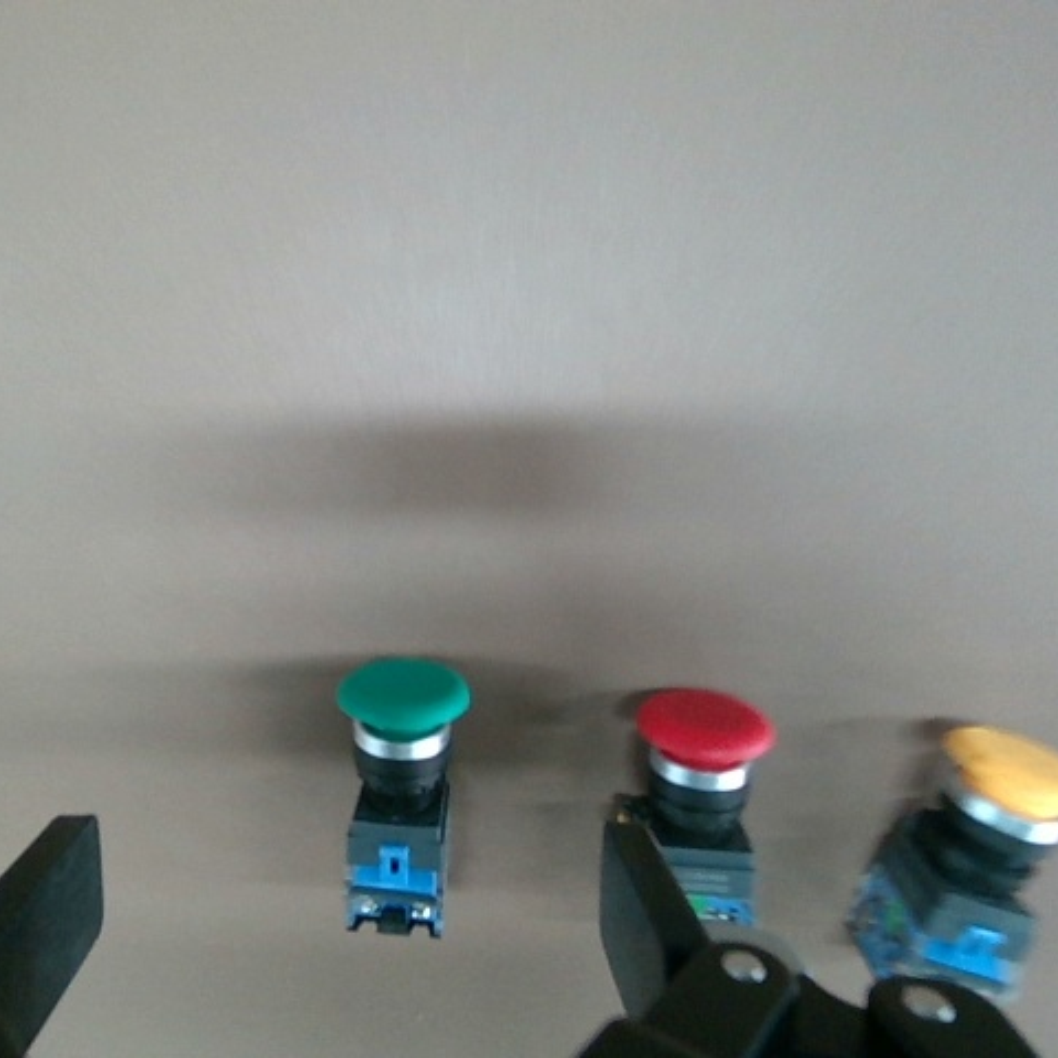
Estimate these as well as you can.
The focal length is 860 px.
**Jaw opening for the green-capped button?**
~1.5 inches

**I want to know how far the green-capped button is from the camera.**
~9.8 inches

